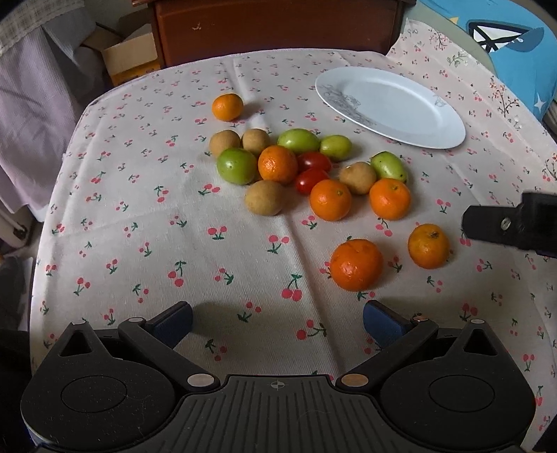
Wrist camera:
the brown wooden cabinet located at (278,24) vs the empty white plate located at (390,105) farther ... the brown wooden cabinet
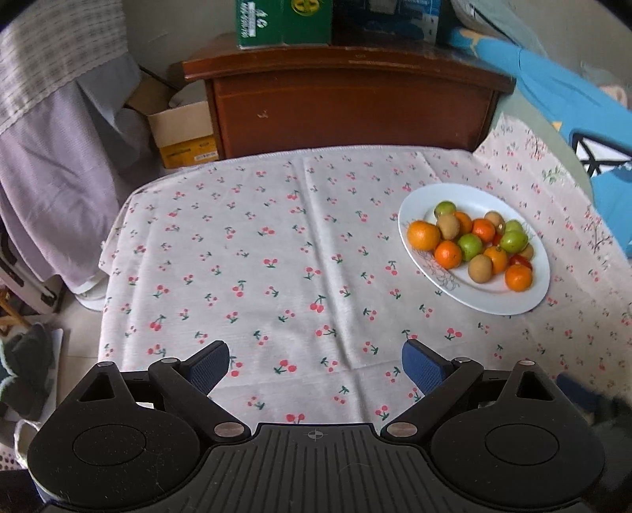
the cherry-print tablecloth located at (276,257) vs the brown wooden cabinet located at (348,106) farther ... the brown wooden cabinet
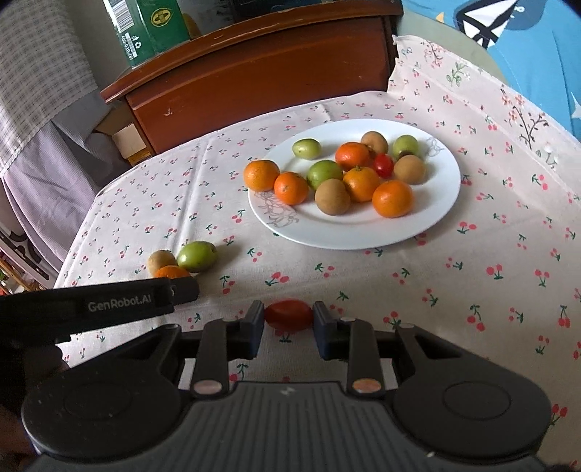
the red tomato located at (288,314) vs the green fruit located at (196,256) farther ... the green fruit
